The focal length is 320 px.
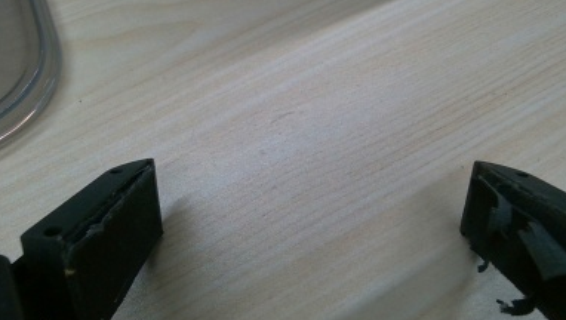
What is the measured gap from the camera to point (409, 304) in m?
0.090

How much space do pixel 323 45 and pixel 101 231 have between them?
0.106m

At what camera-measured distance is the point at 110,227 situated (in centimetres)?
6.6

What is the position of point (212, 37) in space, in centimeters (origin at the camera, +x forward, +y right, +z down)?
(13.3, -2.9, -5.1)

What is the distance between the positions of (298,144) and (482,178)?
0.056 m

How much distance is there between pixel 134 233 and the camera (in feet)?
0.244

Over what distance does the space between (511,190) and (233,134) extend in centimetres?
8.2

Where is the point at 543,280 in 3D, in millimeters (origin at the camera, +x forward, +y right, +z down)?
(61, 50, 23)

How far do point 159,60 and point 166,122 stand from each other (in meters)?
0.030

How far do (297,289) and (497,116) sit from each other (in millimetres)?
94

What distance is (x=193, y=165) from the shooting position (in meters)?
0.108

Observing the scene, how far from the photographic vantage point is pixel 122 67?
0.416ft

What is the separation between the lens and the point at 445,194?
0.340 feet

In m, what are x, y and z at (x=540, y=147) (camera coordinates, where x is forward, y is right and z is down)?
(0.111, 0.089, -0.004)

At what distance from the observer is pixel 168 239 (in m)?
0.098

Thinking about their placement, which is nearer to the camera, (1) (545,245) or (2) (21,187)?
(1) (545,245)

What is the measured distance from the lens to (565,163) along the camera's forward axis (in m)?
0.108

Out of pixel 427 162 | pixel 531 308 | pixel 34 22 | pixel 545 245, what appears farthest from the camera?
pixel 34 22

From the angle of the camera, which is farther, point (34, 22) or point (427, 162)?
point (34, 22)

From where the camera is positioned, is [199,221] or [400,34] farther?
[400,34]

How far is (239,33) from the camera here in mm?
134

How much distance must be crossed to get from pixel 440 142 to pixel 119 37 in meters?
0.133

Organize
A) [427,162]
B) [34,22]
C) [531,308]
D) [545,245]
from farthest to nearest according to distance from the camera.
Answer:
[34,22] > [427,162] > [531,308] > [545,245]
